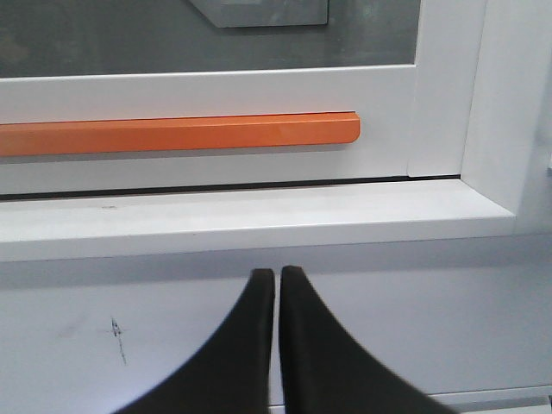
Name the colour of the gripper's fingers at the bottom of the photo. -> Black or very dark grey.
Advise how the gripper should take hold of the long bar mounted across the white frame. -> Close the jaws gently over its top and bottom edges, keeping clear of the white frame around it.
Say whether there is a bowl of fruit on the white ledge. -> No, there is no bowl of fruit on the ledge.
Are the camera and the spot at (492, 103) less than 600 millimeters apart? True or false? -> True
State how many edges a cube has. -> Twelve edges.
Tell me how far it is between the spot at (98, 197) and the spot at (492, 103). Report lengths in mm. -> About 358 millimeters
